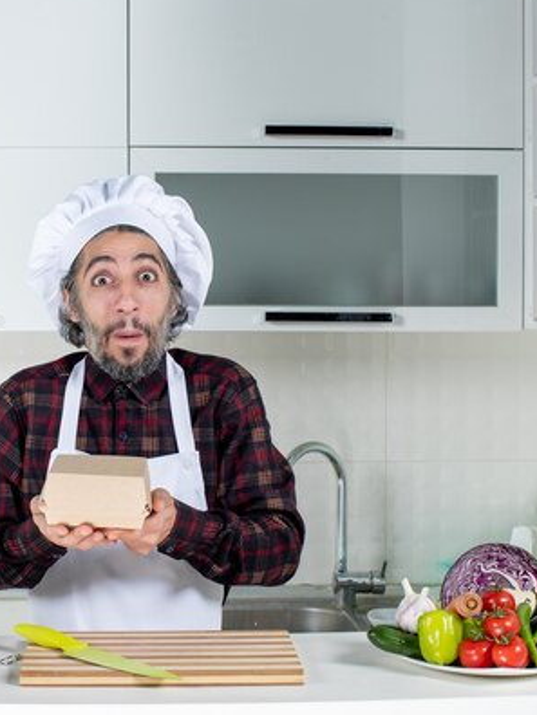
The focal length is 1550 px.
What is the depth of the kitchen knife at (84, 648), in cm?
175.9
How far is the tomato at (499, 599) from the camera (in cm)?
176.9
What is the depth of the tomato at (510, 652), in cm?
171.3
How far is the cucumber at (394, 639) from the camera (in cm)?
177.9
